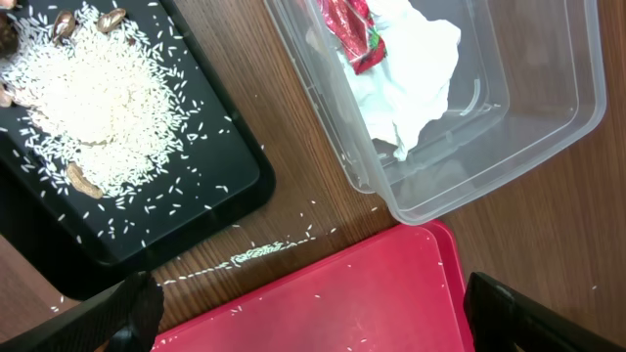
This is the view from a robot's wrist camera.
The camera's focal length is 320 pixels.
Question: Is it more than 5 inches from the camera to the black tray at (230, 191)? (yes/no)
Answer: Yes.

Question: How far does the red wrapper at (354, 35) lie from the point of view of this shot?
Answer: 9.7 inches.

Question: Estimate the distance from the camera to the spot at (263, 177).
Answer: 11.6 inches.

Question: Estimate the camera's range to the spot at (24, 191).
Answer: 9.8 inches.

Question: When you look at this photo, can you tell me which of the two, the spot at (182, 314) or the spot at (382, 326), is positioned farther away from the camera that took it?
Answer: The spot at (382, 326).

